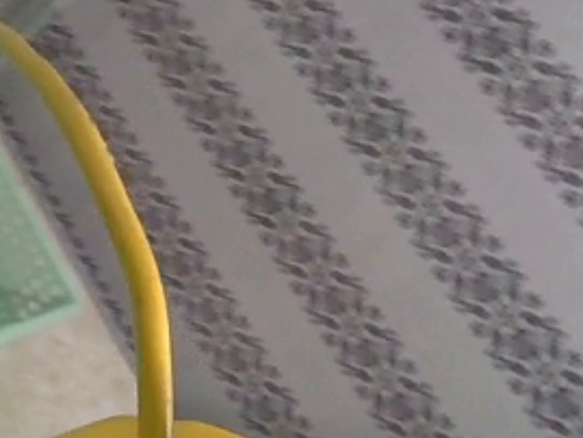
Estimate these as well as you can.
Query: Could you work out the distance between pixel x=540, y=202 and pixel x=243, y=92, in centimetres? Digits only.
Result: 30.5
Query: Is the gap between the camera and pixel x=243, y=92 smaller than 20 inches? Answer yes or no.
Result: no
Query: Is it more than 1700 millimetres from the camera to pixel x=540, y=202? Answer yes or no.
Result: no
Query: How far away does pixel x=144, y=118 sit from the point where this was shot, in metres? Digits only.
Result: 0.941
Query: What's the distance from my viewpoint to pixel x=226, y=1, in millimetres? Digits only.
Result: 884
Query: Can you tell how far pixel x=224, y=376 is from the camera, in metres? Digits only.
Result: 0.944
